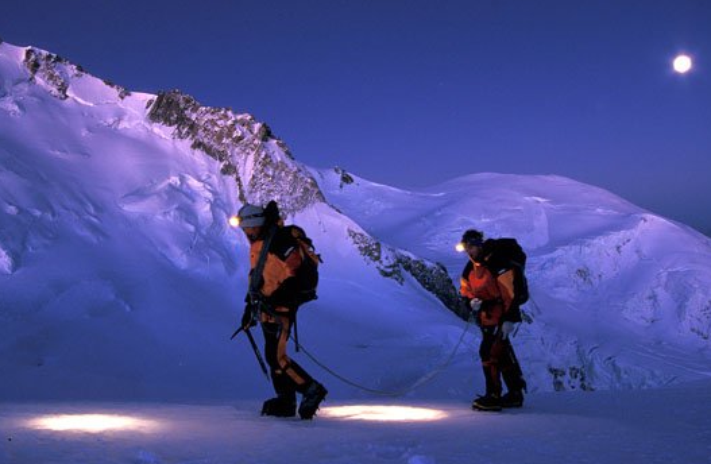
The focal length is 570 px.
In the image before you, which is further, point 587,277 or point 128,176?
point 587,277

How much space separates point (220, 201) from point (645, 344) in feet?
94.3

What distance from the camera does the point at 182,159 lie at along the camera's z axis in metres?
20.8

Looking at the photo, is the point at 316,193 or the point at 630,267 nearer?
the point at 316,193

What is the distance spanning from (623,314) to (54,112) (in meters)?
35.8

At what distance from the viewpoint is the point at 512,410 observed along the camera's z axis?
7.09 m

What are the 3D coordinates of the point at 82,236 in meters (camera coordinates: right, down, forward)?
(-6.93, 0.12, 14.42)

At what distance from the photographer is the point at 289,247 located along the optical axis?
6.25m

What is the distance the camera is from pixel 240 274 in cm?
1755

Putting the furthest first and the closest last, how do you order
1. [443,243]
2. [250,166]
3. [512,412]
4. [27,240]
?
1. [443,243]
2. [250,166]
3. [27,240]
4. [512,412]

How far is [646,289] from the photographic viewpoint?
4066cm

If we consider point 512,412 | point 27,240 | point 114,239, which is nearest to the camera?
point 512,412

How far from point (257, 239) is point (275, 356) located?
133cm

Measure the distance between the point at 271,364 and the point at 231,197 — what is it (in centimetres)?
1495

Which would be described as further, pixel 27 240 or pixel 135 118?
pixel 135 118

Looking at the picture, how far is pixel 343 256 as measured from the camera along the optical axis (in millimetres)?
22346

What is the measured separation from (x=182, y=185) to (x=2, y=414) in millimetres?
15418

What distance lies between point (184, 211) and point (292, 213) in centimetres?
522

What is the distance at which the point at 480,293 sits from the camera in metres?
7.69

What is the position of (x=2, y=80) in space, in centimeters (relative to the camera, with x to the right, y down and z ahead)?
(-1195, -513, 1915)

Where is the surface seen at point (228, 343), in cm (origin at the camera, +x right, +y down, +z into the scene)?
(-293, 256, 1314)

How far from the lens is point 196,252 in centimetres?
1738

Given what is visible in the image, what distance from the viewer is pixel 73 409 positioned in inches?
223
